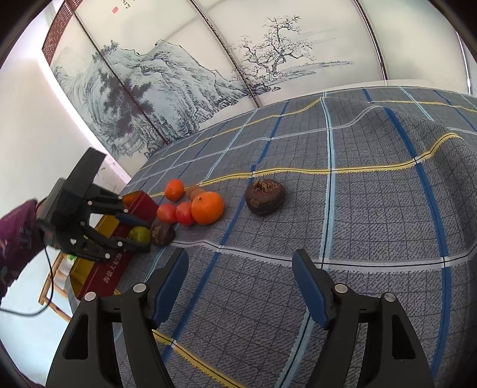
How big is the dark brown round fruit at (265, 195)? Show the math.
True size ≈ 4.1 cm
Opposite edges: (248, 207), (282, 185)
Size in pixels = √((282 - 248)² + (207 - 185)²) = 40 px
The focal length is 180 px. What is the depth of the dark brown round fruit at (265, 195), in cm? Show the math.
Depth = focal length × true size / size in pixels = 180 × 4.1 / 40 = 18.4 cm
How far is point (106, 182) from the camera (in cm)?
103.3
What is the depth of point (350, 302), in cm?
5.7
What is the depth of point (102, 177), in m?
1.003
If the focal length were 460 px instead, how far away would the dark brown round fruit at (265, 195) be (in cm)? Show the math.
Depth = focal length × true size / size in pixels = 460 × 4.1 / 40 = 47.1 cm
